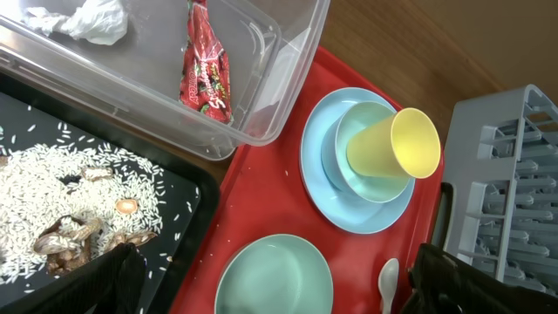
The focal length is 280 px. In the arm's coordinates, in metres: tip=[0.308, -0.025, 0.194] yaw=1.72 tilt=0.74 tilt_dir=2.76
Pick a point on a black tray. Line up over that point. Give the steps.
Black tray: pixel (185, 177)
Where the gripper would land: (190, 222)
Gap right in the image ≈ -0.008 m
Gap up in the image ≈ 0.045 m
Image right, in the arm's axes = (cos(yaw), sin(yaw)) = (cos(1.72), sin(1.72)) = (-0.149, 0.989)
Image up, in the arm's axes = (-sin(yaw), cos(yaw)) = (-0.989, -0.149)
Move = gap right × image right + gap up × image up = -0.008 × (-0.149, 0.989) + 0.045 × (-0.989, -0.149) = (-0.043, -0.015) m
Goal = tip + move = (0.308, -0.025) + (-0.043, -0.015) = (0.265, -0.040) m
Length of the move = √((-0.043)² + (-0.015)²) = 0.046 m
Lined up to begin with (within 0.02 m)? 0.046 ≥ 0.02, so no
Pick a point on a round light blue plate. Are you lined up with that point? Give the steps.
Round light blue plate: pixel (363, 217)
Where the gripper would land: (190, 222)
Gap right in the image ≈ 0.215 m
Gap up in the image ≈ 0.003 m
Image right, in the arm's axes = (cos(yaw), sin(yaw)) = (cos(1.72), sin(1.72)) = (-0.149, 0.989)
Image up, in the arm's axes = (-sin(yaw), cos(yaw)) = (-0.989, -0.149)
Move = gap right × image right + gap up × image up = 0.215 × (-0.149, 0.989) + 0.003 × (-0.989, -0.149) = (-0.035, 0.212) m
Goal = tip + move = (0.308, -0.025) + (-0.035, 0.212) = (0.273, 0.187) m
Length of the move = √((-0.035)² + 0.212²) = 0.215 m
Lined up (within 0.02 m)? 0.215 ≥ 0.02, so no
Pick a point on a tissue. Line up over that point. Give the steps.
Tissue: pixel (98, 23)
Where the gripper would land: (190, 222)
Gap right in the image ≈ -0.093 m
Gap up in the image ≈ 0.172 m
Image right, in the arm's axes = (cos(yaw), sin(yaw)) = (cos(1.72), sin(1.72)) = (-0.149, 0.989)
Image up, in the arm's axes = (-sin(yaw), cos(yaw)) = (-0.989, -0.149)
Move = gap right × image right + gap up × image up = -0.093 × (-0.149, 0.989) + 0.172 × (-0.989, -0.149) = (-0.156, -0.118) m
Goal = tip + move = (0.308, -0.025) + (-0.156, -0.118) = (0.152, -0.143) m
Length of the move = √((-0.156)² + (-0.118)²) = 0.196 m
Lined up to begin with (within 0.02 m)? 0.196 ≥ 0.02, so no
